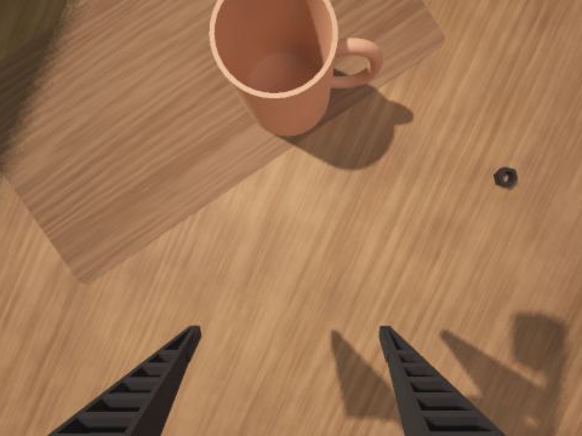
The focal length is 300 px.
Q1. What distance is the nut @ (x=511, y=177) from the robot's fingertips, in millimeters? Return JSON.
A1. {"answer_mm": 247}

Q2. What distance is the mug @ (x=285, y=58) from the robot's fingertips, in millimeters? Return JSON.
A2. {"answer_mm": 234}

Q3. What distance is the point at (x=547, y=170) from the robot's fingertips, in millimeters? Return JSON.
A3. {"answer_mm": 282}

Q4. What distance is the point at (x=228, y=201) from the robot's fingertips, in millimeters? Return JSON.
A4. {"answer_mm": 160}

